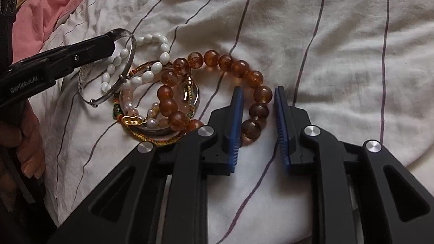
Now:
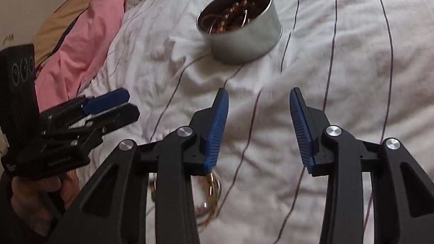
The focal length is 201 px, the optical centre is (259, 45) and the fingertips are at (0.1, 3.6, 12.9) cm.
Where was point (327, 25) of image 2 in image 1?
out of view
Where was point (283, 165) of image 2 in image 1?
[277, 66]
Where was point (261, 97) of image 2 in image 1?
out of view
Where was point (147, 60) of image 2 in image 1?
out of view
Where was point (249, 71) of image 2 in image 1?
out of view
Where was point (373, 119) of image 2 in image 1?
[373, 22]
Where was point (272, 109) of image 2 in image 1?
[266, 5]
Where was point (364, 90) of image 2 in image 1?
out of view
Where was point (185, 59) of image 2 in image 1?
out of view
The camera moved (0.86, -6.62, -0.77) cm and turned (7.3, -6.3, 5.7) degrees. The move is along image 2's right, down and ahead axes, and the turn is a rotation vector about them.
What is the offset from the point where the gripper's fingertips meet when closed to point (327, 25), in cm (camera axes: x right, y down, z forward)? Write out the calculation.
Same point in image 1: out of view, so can't triangulate
Estimated depth: about 20.3 cm
Right of the camera: about 7.2 cm
Down from the camera: about -2.2 cm
Offset = (right, down, depth) - fingertips = (7.2, -2.2, 20.3) - (0.1, 3.6, 12.9) = (7.1, -5.8, 7.4) cm
Would the fingertips close on that exact spot? no
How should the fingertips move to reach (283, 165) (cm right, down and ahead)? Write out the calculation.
Same point in image 1: (277, 66)
Lens distortion: too large to triangulate
Estimated depth: about 13.3 cm
Right of the camera: about 1.8 cm
Down from the camera: about 9.1 cm
Offset = (right, down, depth) - fingertips = (1.8, 9.1, 13.3) - (0.1, 3.6, 12.9) = (1.7, 5.5, 0.4) cm
Would the fingertips close on that exact spot? no
